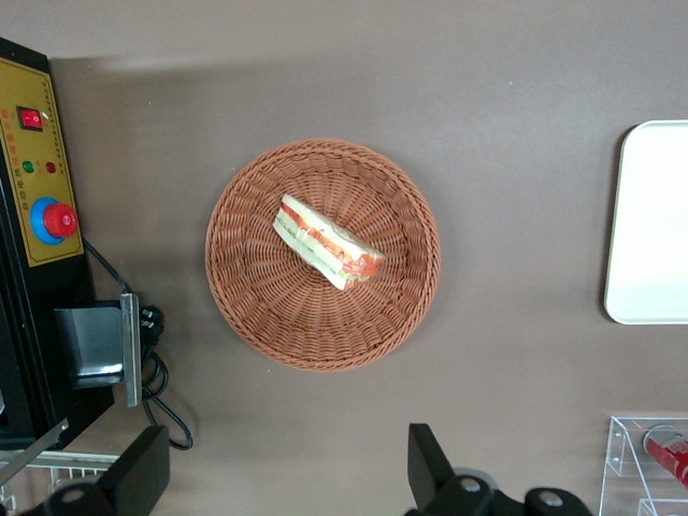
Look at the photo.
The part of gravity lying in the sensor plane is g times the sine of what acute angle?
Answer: 11 degrees
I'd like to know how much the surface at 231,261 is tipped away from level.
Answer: 55 degrees
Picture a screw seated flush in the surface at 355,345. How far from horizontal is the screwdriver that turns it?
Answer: 40 degrees
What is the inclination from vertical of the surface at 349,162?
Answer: 29 degrees
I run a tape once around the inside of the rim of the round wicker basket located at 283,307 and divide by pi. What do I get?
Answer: 0.273 metres
